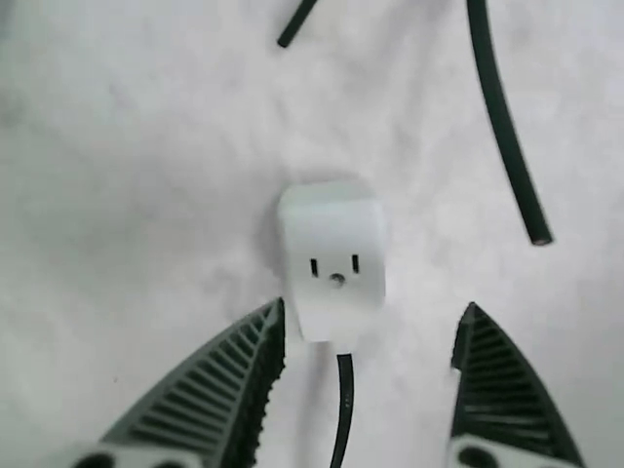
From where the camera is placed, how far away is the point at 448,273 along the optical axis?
0.497 feet

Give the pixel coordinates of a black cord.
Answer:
(341, 414)

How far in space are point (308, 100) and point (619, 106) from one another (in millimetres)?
89

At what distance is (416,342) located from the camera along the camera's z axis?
0.541 feet

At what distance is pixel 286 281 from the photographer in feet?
0.505

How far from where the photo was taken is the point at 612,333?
16.1 cm

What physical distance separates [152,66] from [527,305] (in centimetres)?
14.4

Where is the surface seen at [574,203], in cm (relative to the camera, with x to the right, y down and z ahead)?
(8.3, -1.0, 13.9)

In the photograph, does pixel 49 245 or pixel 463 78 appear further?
pixel 49 245

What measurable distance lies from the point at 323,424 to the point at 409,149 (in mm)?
119

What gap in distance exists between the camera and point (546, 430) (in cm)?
7.9

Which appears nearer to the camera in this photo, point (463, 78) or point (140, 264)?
point (463, 78)

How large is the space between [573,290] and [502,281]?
0.082 feet

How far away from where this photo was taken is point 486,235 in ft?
0.474

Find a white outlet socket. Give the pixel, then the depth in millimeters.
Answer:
(333, 255), 131 millimeters

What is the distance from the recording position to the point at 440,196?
0.456ft

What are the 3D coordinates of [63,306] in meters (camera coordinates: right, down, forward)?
(-0.090, 0.026, 0.160)

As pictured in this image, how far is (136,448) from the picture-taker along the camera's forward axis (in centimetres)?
7.6

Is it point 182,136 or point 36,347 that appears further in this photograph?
point 36,347
